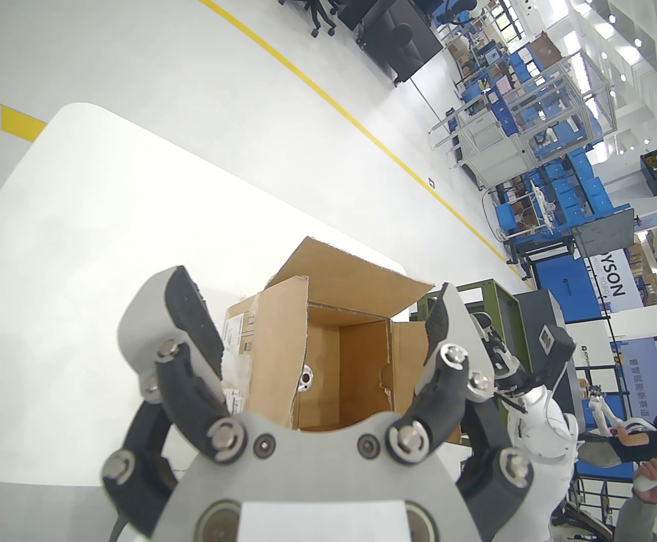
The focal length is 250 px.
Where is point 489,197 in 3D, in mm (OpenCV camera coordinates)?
(3281, -1458, 4609)

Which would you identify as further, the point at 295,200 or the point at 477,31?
the point at 477,31

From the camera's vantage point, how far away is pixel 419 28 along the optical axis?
8.220 feet

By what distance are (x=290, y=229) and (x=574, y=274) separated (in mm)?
6345

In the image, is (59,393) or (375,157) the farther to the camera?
(375,157)

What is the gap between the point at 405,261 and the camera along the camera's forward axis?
214.7 cm

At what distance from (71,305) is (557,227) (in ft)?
19.26

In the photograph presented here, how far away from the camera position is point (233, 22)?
155.1 centimetres

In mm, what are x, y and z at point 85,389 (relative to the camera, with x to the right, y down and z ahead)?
(-335, 166, 327)

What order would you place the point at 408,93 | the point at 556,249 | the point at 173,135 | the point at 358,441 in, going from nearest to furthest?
the point at 358,441
the point at 173,135
the point at 408,93
the point at 556,249

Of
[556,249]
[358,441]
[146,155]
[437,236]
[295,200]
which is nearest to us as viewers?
[358,441]

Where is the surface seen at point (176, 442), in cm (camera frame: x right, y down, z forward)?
(-22.9, 27.1, 37.7)

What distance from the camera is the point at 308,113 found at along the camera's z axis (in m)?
1.81

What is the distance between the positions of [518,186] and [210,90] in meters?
5.41

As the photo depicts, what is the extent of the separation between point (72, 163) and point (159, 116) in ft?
3.19

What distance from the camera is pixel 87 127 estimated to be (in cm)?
40.4

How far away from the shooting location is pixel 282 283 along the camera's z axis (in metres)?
0.31

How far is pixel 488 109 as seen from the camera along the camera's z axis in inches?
112.49

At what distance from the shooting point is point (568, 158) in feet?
13.23

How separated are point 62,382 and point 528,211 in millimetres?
5829

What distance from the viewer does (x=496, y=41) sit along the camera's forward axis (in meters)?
5.20

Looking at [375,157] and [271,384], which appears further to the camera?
[375,157]
